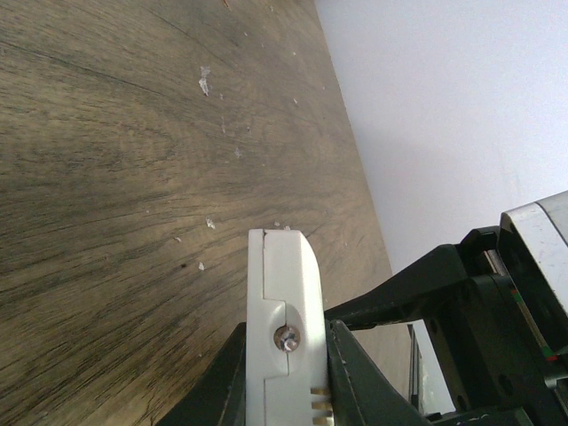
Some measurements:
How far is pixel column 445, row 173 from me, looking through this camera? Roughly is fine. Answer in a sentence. The estimated depth of pixel column 445, row 173 from the camera is 657 mm.
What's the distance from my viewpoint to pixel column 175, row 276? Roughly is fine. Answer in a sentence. In this image, the depth of pixel column 175, row 276 is roughly 139 mm.
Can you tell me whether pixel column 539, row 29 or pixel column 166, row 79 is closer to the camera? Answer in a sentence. In the comparison between pixel column 539, row 29 and pixel column 166, row 79, the closer to the camera is pixel column 166, row 79.
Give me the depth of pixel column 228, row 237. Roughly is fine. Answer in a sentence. Looking through the camera, pixel column 228, row 237 is about 182 mm away.
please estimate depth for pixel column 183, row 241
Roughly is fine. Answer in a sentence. The range from the camera to pixel column 183, row 241 is 149 mm.
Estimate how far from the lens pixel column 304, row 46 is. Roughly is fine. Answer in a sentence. The z-distance from the camera to pixel column 304, row 46 is 474 mm.
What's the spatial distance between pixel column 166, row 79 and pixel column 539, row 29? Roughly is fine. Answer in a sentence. The real-world distance between pixel column 166, row 79 and pixel column 539, row 29 is approximately 680 mm.
